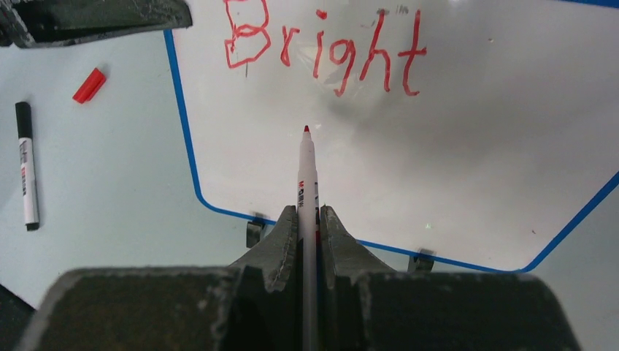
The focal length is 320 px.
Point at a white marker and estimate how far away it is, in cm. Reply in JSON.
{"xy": [22, 107], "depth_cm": 32.8}
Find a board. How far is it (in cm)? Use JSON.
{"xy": [452, 94], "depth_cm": 17.9}
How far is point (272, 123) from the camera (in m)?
0.215
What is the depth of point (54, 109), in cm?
33.5
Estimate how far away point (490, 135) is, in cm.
19.0
